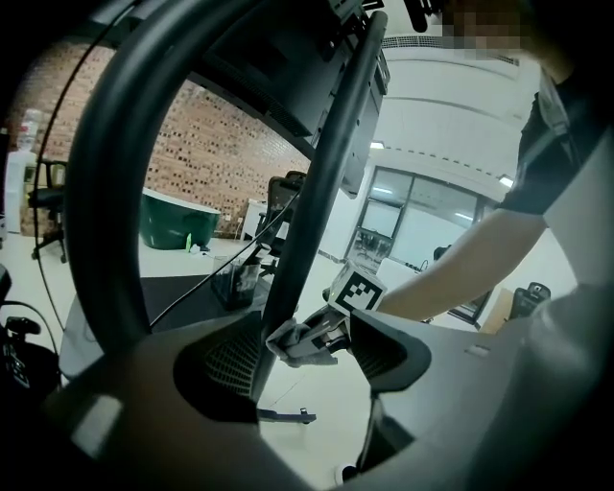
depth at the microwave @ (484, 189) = no microwave visible
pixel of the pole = (321, 191)
